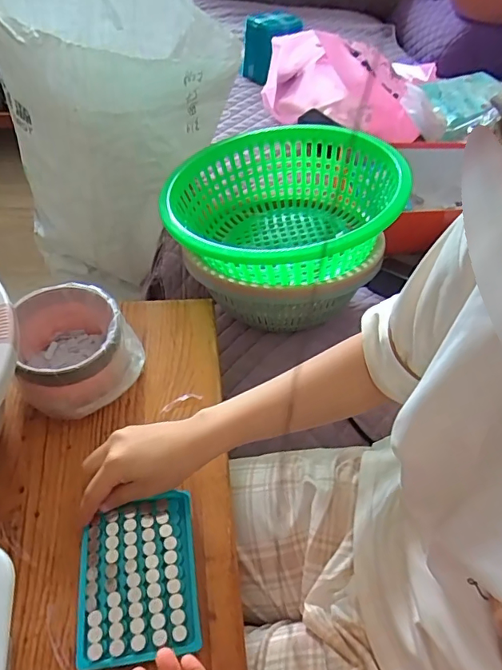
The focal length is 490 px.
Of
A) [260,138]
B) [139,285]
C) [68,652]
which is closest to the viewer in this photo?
[68,652]

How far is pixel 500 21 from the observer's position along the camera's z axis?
1.250 metres

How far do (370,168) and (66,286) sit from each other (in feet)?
1.449

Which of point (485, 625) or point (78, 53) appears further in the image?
point (78, 53)

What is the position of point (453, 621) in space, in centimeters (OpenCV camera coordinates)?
(14.3, 20.3, 34.6)

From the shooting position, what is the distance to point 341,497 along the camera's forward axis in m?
0.507

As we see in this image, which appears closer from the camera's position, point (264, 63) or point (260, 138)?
point (260, 138)

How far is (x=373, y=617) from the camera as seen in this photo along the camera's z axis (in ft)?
1.388

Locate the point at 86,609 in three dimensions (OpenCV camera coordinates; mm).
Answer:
(-133, 223, 397)

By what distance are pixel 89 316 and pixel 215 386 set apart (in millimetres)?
163

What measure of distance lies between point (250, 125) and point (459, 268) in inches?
35.14

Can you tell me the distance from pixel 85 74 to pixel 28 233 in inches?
35.17

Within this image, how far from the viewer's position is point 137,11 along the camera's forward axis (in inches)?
33.36

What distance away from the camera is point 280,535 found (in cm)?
48.8

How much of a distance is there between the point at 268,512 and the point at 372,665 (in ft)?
0.513

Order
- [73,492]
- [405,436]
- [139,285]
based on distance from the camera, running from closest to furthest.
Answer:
[405,436] → [73,492] → [139,285]

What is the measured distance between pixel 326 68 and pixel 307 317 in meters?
0.821

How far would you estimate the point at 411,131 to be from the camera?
3.411 feet

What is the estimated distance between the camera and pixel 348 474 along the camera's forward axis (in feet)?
1.720

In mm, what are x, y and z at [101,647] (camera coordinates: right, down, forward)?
(-116, 243, 381)

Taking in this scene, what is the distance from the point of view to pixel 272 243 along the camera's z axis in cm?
74.5

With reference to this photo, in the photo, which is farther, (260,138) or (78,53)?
(260,138)

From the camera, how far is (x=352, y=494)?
0.507 m
